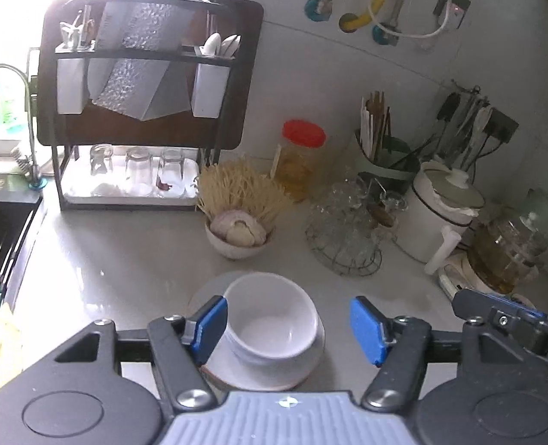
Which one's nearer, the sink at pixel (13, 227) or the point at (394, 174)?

It looks like the sink at pixel (13, 227) is nearer.

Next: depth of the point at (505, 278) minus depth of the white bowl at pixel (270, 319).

142 mm.

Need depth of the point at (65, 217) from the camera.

The depth is 504 mm.

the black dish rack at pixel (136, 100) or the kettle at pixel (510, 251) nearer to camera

The black dish rack is in front.

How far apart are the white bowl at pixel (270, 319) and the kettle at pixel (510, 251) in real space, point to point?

Around 523 mm.

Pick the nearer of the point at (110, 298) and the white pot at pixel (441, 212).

Going with the point at (110, 298).

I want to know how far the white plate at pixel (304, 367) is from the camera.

Depth: 370 mm.

